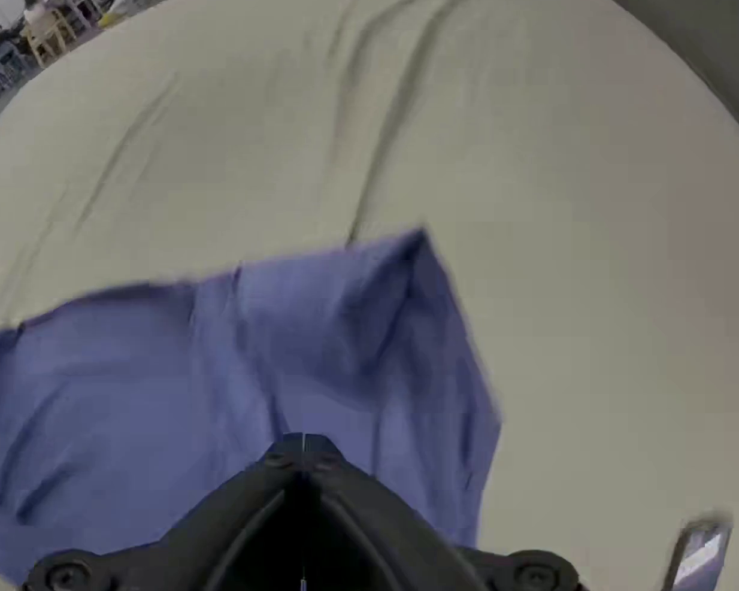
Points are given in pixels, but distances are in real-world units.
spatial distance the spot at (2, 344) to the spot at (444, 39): 0.67 metres
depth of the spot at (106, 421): 0.20 metres
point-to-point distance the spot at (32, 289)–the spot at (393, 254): 0.40 metres
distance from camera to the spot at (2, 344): 0.23 metres
